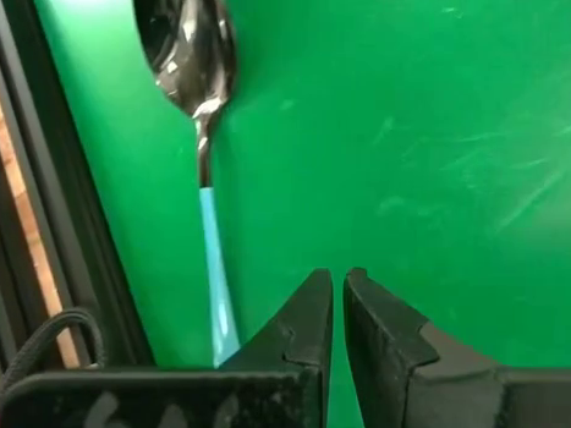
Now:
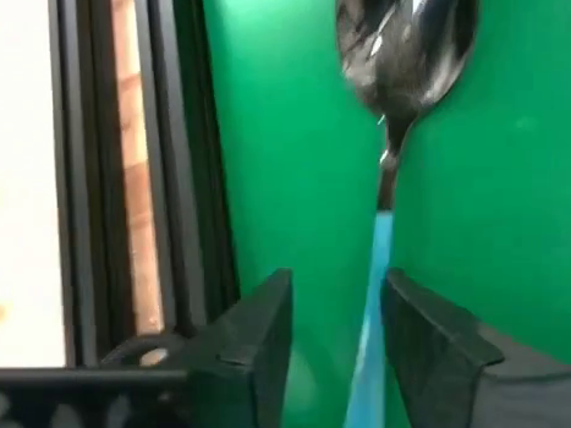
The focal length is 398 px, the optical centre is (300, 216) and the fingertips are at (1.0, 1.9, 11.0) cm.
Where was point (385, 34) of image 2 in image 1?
[176, 58]
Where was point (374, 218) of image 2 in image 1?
[199, 194]
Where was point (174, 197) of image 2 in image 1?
[55, 210]
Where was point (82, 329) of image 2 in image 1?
[1, 340]
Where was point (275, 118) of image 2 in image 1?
[125, 131]
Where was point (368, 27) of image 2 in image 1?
[165, 50]
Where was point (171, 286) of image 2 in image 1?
[66, 286]
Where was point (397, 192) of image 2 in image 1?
[214, 171]
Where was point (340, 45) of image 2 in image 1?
[152, 66]
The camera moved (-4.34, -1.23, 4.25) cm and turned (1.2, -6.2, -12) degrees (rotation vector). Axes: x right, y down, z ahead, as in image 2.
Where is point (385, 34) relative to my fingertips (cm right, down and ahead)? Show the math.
Same point in image 1: (176, 58)
Lens distortion: small
Corrected for the turn = (176, 58) rotated by (-1.2, 6.2, 12) degrees = (256, 54)
Shift in x = 256 - 385 = -129 px
Pixels from centre = 256 - 300 = -44 px
Depth = (focal length * move right - pixels from centre * move ahead) / shift = (398 * (-4.34) - (-44) * 4.25) / (-129) = (-1727.32 - (-187)) / (-129) = -1540.32 / (-129) = 11.9 cm
Right of the camera = (x - centre x) * depth / focal length = (385 - 300) * 11.9 / 398 = 2.5 cm
Down from the camera = (y - centre y) * depth / focal length = (34 - 216) * 11.9 / 398 = -5.4 cm
From the fingertips = (right, down, depth) - fingertips = (2.5, -5.4, 11.9) - (1.0, 1.9, 11.0) = (1.5, -7.3, 0.9) cm
Between the fingers? no
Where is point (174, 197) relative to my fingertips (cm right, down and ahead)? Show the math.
Same point in image 1: (55, 210)
Lens distortion: small
Corrected for the turn = (55, 210) rotated by (-1.2, 6.2, 12) degrees = (116, 175)
Shift in x = 116 - 174 = -58 px
Pixels from centre = 116 - 300 = -184 px
Depth = (focal length * move right - pixels from centre * move ahead) / shift = (398 * (-4.34) - (-184) * 4.25) / (-58) = (-1727.32 - (-782)) / (-58) = -945.32 / (-58) = 16.3 cm
Right of the camera = (x - centre x) * depth / focal length = (174 - 300) * 16.3 / 398 = -5.2 cm
Down from the camera = (y - centre y) * depth / focal length = (197 - 216) * 16.3 / 398 = -0.8 cm
From the fingertips = (right, down, depth) - fingertips = (-5.2, -0.8, 16.3) - (1.0, 1.9, 11.0) = (-6.2, -2.7, 5.3) cm
Between the fingers? no
